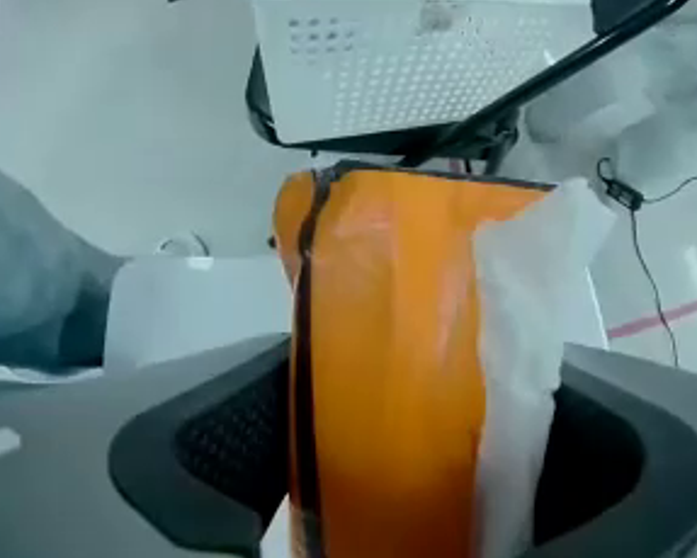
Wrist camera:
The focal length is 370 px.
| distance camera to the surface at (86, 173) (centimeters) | 83 |
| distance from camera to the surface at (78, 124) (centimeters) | 85 |
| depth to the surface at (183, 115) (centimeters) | 88 |
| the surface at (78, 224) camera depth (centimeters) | 80 |
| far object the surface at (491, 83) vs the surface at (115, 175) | surface at (115, 175) |
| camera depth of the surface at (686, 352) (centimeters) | 82 |
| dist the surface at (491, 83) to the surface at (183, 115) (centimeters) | 83 |
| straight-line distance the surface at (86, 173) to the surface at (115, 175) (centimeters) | 9 |
